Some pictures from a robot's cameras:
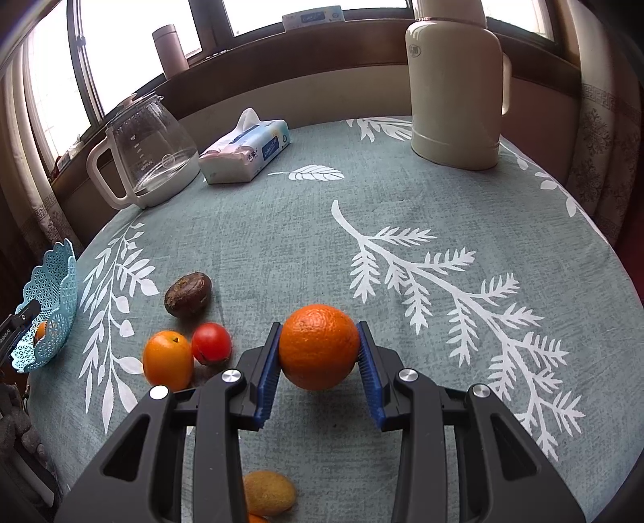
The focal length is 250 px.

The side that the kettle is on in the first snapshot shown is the left.
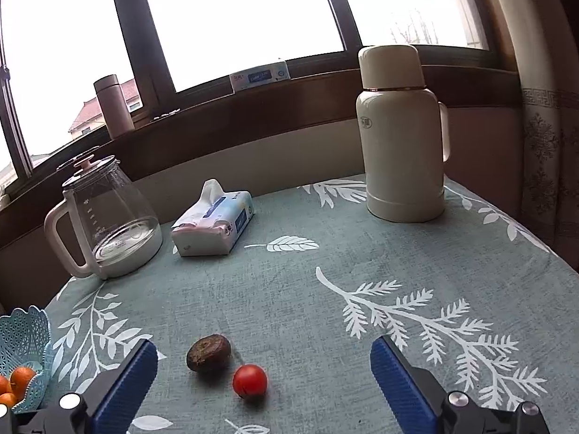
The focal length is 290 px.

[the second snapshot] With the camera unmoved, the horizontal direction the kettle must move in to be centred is right.
